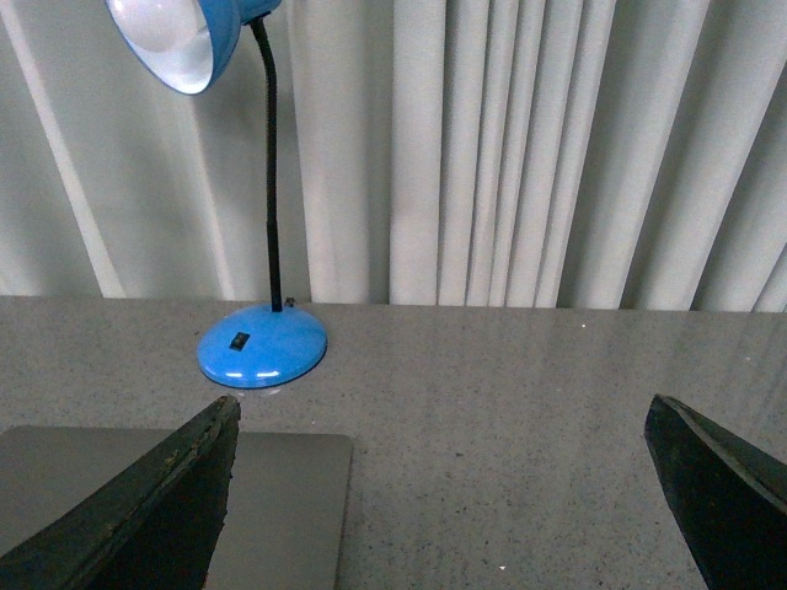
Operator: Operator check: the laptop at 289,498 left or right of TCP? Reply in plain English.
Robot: Left, I think.
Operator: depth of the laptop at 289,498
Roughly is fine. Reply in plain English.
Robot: 371 mm.
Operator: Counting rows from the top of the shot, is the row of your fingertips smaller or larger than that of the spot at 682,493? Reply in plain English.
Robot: The row number is smaller for the fingertips.
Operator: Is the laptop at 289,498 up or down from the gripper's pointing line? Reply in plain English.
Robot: Move the gripper down.
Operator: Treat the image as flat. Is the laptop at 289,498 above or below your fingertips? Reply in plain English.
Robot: In the image, the laptop at 289,498 is below the fingertips.
